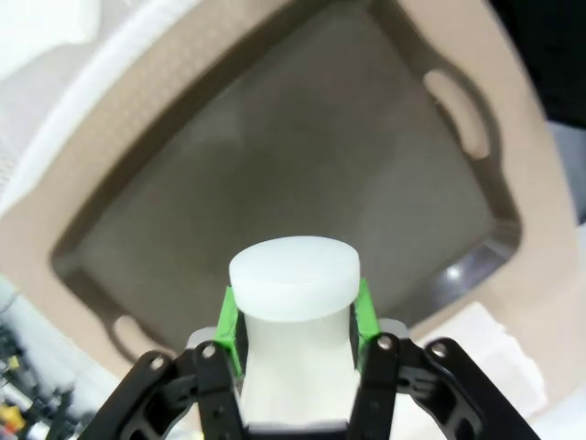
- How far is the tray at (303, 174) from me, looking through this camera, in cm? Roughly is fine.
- About 26 centimetres.
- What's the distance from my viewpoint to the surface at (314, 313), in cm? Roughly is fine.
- About 12 centimetres.
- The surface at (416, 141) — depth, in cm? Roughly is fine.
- About 25 centimetres.
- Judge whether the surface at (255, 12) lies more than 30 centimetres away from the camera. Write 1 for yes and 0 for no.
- 0
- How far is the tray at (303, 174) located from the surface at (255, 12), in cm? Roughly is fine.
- About 13 centimetres.
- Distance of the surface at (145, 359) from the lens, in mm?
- About 98 millimetres.
